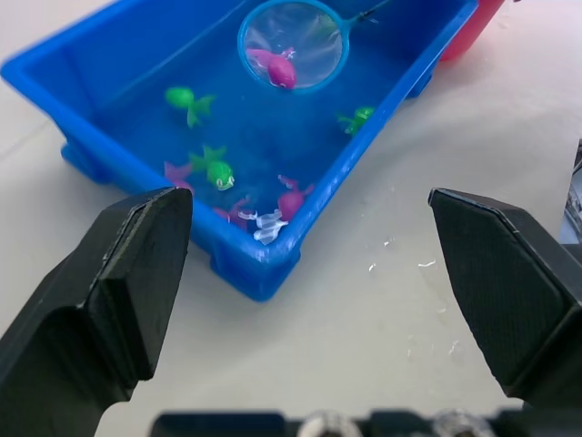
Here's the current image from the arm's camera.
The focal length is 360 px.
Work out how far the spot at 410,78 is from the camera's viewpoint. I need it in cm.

Approximately 22.5 centimetres

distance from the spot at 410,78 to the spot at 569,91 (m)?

Approximately 0.285 metres

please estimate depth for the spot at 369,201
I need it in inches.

Approximately 10.8 inches

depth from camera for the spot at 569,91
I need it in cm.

Approximately 38.6 centimetres

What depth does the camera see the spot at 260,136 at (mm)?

Approximately 264 millimetres

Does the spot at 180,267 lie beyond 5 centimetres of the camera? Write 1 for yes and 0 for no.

1

